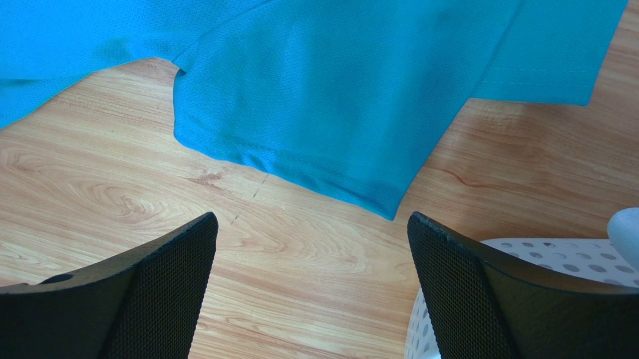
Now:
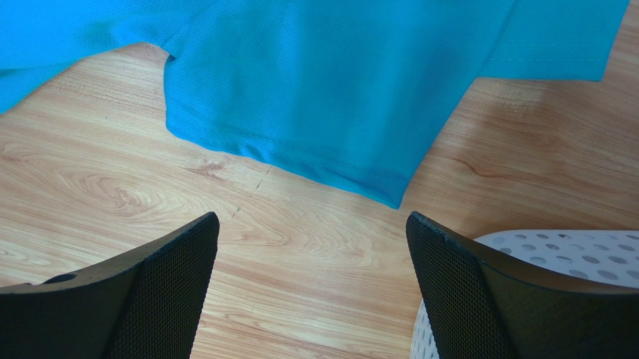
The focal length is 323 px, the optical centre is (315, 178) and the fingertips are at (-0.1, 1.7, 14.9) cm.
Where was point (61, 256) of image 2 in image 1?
[71, 260]
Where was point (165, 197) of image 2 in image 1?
[168, 205]
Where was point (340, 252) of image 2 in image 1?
[334, 258]
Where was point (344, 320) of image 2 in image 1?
[341, 325]
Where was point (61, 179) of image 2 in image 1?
[71, 188]
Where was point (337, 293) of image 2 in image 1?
[332, 298]
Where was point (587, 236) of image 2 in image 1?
[571, 245]
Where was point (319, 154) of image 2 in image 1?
[318, 165]
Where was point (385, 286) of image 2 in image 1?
[379, 292]
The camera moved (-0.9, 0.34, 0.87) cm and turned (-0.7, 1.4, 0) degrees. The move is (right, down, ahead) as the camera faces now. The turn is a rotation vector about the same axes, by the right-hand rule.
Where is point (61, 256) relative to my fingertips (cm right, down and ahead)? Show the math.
Same point in image 1: (71, 260)
Lens distortion: small
With the camera's turn undone = (71, 260) rotated by (0.7, -1.4, 0) degrees = (59, 257)
Shift in x = 59 - 61 = -2 px, too small to triangulate
Depth by eye ≈ 24.7 cm
Right of the camera ≈ -19.7 cm
Down from the camera ≈ 6.1 cm
From the fingertips = (right, down, depth) - fingertips = (-19.7, 6.1, 24.7) - (-0.1, 1.7, 14.9) = (-19.6, 4.4, 9.8) cm
Is that point where the fingertips would close? no
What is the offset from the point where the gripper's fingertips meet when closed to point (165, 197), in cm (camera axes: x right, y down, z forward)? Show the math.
Same point in image 1: (168, 205)
Lens distortion: small
With the camera's turn undone = (168, 205) rotated by (0.7, -1.4, 0) degrees = (159, 201)
Shift in x = 159 - 165 = -6 px, too small to triangulate
Depth by eye ≈ 21.2 cm
Right of the camera = (x - centre x) × depth / focal length = (165 - 315) × 21.2 / 323 = -9.8 cm
Down from the camera = (y - centre y) × depth / focal length = (197 - 178) × 21.2 / 323 = 1.2 cm
From the fingertips = (right, down, depth) - fingertips = (-9.8, 1.2, 21.2) - (-0.1, 1.7, 14.9) = (-9.7, -0.5, 6.3) cm
Is that point where the fingertips would close? no
